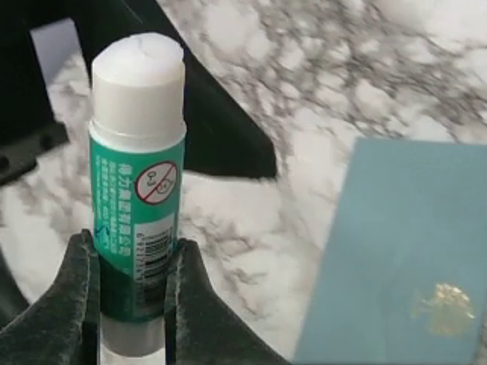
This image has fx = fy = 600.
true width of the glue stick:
1.7 centimeters
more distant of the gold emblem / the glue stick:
the gold emblem
